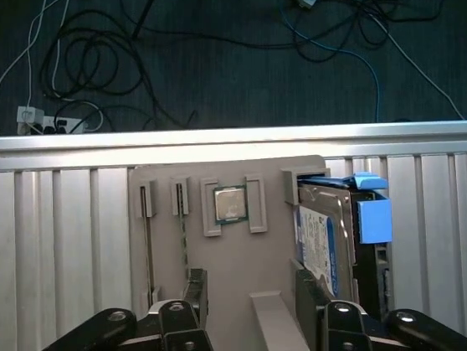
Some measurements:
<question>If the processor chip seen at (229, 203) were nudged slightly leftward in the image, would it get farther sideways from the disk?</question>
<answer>yes</answer>
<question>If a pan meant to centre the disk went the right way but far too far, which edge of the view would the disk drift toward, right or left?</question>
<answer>left</answer>
